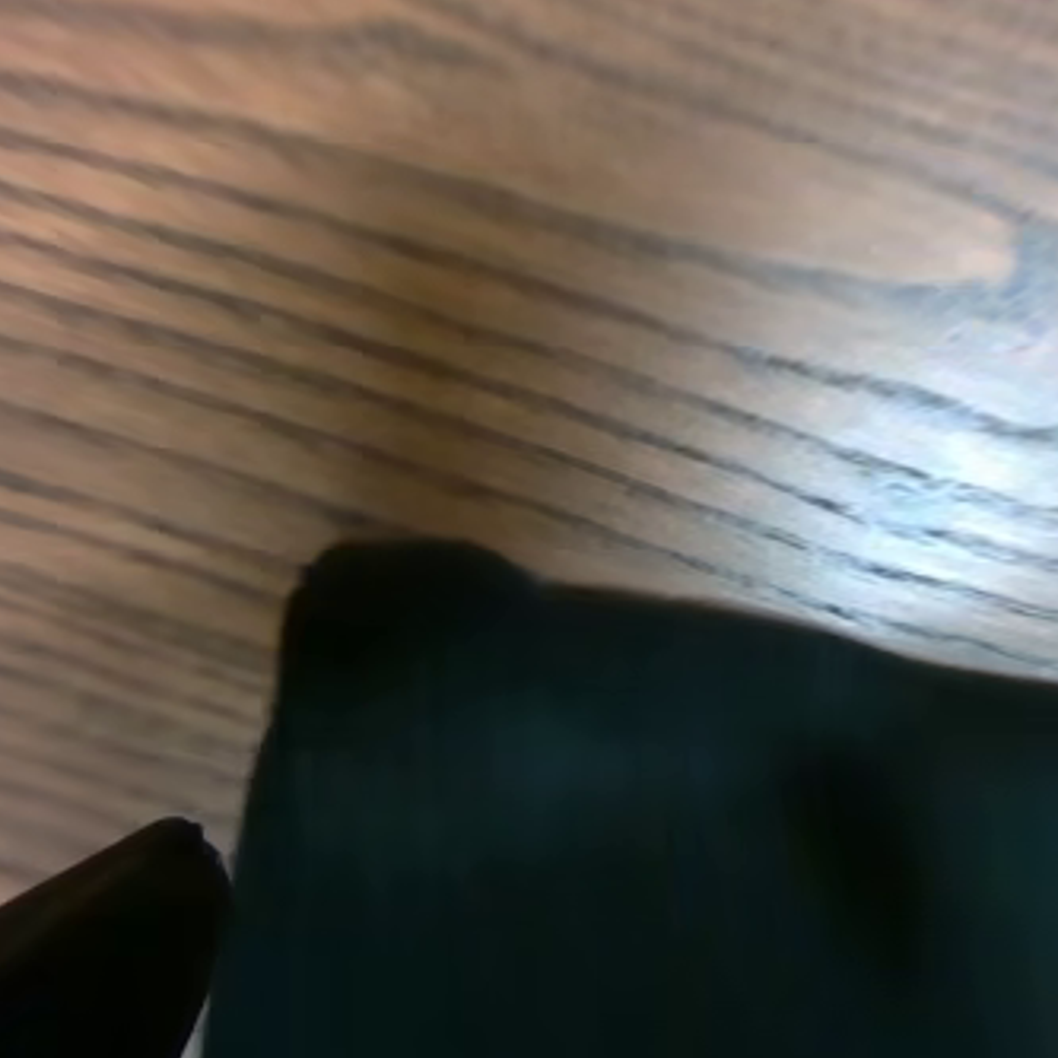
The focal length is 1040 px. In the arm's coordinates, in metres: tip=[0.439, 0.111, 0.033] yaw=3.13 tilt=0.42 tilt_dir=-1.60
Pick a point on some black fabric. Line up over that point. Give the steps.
Black fabric: pixel (671, 843)
Where the gripper would land: (660, 760)
Offset right in the image ≈ 0.001 m
Offset up in the image ≈ -0.011 m
Image right, in the arm's axes = (cos(yaw), sin(yaw)) = (cos(3.13), sin(3.13)) = (-1.000, 0.012)
Image up, in the arm's axes = (-sin(yaw), cos(yaw)) = (-0.012, -1.000)
Move = offset right × image right + offset up × image up = 0.001 × (-1.000, 0.012) + (-0.011) × (-0.012, -1.000) = (-0.001, 0.011) m
Target = tip + move = (0.439, 0.111) + (-0.001, 0.011) = (0.438, 0.122) m
Distance to move = √((-0.001)² + 0.011²) = 0.011 m
Already lined up (within 0.02 m)? 0.011 < 0.02, so yes
